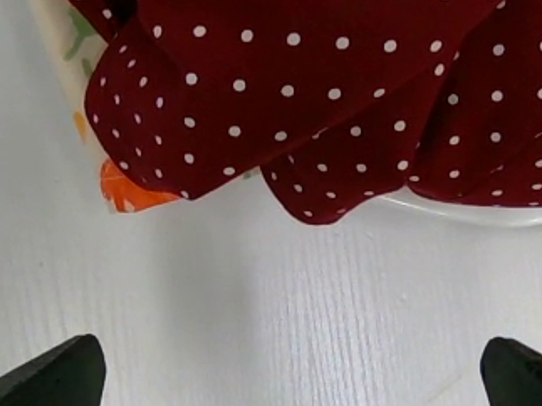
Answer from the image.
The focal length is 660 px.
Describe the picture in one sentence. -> A dark red cloth with white polka dots is draped over a white rounded object and a colorful patterned item on a pale surface, with two black gripper tips at the bottom corners.
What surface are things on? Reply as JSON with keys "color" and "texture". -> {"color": "whitish grey", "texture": "faint wood-like grain"}
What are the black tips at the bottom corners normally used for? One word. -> Gripping
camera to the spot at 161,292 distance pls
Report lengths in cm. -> 31.2
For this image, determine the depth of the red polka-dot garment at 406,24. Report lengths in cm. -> 15.9
